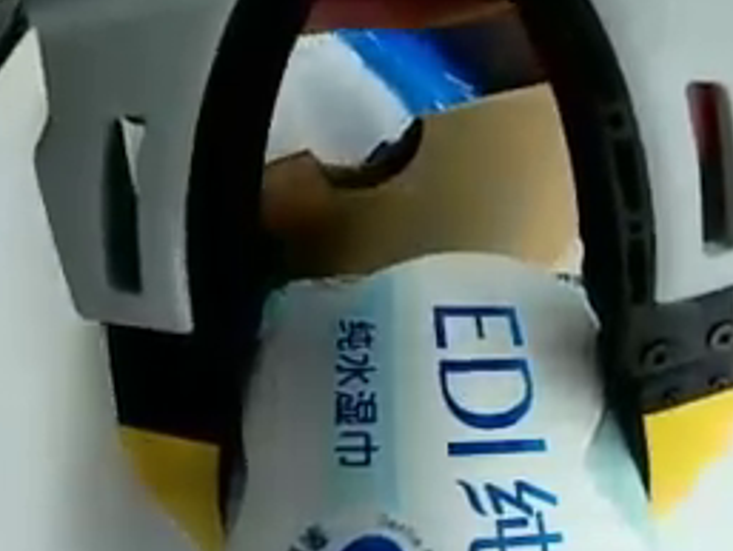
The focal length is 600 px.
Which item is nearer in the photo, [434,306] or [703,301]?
[703,301]

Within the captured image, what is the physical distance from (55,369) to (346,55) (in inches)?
6.21

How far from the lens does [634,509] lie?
0.281 feet

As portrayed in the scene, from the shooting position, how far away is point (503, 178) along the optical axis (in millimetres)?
171

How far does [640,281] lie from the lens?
0.259 ft

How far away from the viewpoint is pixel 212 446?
10.1 cm

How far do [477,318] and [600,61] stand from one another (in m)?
0.057

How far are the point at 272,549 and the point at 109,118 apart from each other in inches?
2.67

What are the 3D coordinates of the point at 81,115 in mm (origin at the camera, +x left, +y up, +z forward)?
(41, 24, 77)

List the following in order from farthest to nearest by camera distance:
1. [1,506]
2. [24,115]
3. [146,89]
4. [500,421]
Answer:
[24,115] > [1,506] > [500,421] > [146,89]

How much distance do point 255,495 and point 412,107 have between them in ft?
0.446

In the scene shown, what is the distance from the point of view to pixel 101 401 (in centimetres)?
20.1

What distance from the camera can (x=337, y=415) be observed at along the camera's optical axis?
9.9 cm

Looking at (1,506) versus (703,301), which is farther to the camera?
(1,506)

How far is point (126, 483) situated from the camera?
182 mm

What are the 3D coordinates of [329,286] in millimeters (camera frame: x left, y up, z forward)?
(7, -2, 120)

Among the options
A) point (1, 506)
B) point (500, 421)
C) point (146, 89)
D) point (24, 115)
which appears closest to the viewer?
point (146, 89)

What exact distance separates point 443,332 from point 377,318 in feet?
0.041

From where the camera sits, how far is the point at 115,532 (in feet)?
0.564

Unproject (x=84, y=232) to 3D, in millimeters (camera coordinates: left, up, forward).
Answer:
(44, 8, 86)

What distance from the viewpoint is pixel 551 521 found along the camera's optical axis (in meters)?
0.083

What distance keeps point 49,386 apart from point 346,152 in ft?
0.465

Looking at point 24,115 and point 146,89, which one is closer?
point 146,89
